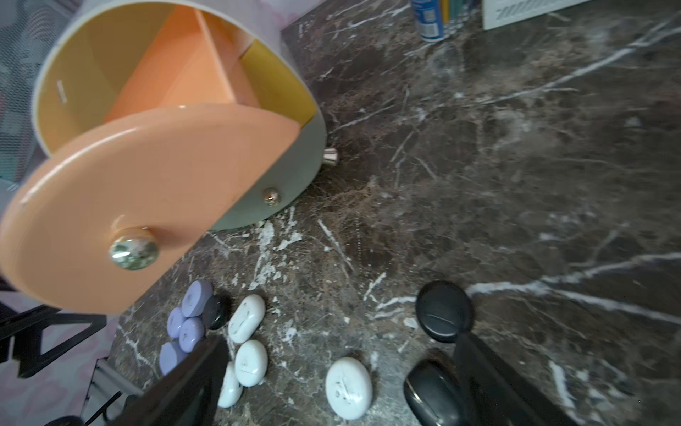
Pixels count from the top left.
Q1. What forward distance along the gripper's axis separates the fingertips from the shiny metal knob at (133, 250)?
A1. 4.4 cm

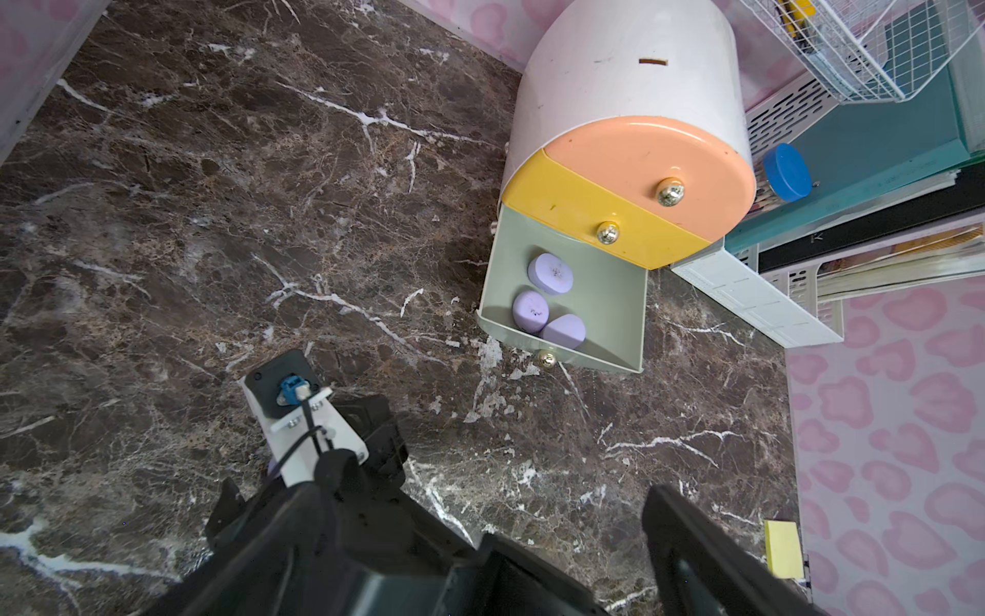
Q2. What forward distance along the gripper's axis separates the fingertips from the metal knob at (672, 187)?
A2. 24.0 cm

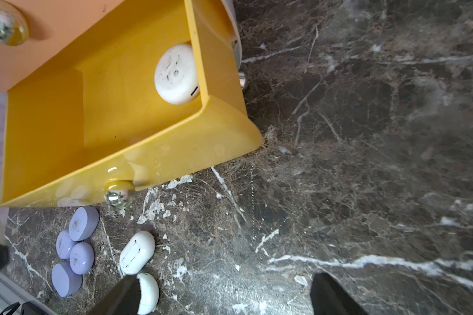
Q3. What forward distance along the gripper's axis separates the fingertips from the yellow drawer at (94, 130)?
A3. 18.5 cm

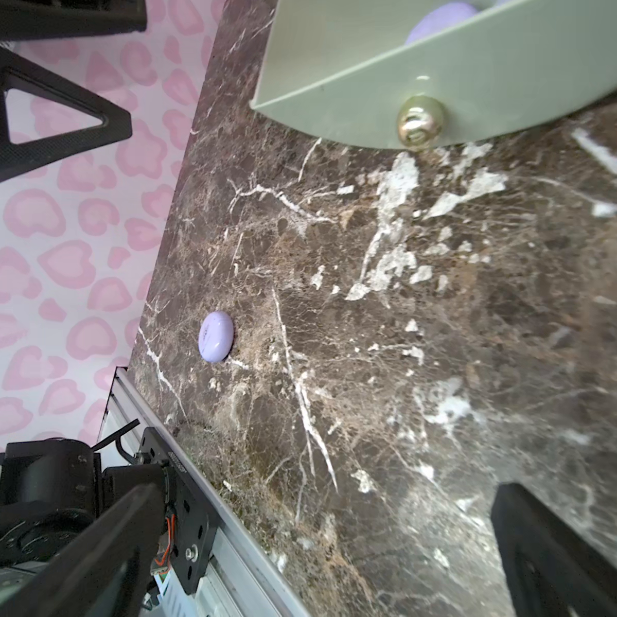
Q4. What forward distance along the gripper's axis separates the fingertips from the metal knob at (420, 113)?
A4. 12.1 cm

